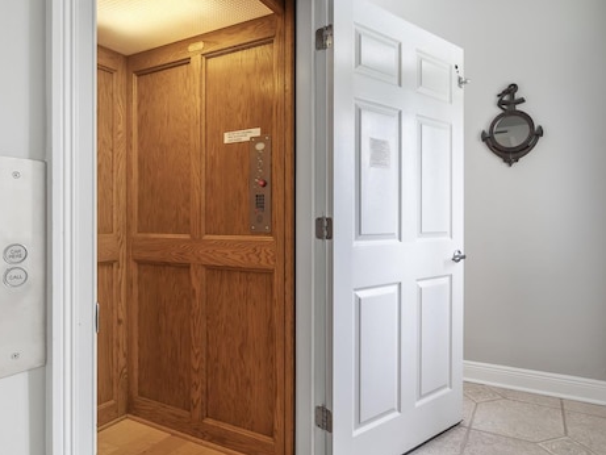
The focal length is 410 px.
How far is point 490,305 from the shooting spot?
2.78m

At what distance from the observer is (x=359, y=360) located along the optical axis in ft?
5.82

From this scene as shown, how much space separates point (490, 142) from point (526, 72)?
51 cm

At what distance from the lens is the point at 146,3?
185cm

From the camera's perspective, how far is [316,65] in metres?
1.70

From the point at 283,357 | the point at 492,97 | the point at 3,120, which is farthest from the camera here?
the point at 492,97

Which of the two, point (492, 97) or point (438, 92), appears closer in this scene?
point (438, 92)

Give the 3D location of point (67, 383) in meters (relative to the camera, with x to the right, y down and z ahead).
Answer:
(-0.42, 0.28, 0.79)

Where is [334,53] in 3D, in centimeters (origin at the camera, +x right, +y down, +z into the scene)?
(13, -71, 165)

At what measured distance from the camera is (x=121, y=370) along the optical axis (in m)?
2.46

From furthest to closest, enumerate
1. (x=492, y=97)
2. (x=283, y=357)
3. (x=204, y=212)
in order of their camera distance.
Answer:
(x=492, y=97) > (x=204, y=212) > (x=283, y=357)

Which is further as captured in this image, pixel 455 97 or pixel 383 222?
pixel 455 97

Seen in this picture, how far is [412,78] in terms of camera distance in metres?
1.98

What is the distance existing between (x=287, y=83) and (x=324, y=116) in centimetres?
24

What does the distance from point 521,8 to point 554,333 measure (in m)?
2.19

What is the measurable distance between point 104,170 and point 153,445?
4.84 ft

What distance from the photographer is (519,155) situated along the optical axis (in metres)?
2.63

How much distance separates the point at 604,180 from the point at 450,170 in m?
1.07

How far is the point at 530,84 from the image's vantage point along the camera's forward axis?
2601mm

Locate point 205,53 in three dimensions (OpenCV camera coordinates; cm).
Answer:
(-49, -89, 212)

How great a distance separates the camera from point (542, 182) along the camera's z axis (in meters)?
2.58

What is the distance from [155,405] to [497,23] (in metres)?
3.26

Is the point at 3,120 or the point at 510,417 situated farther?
the point at 510,417
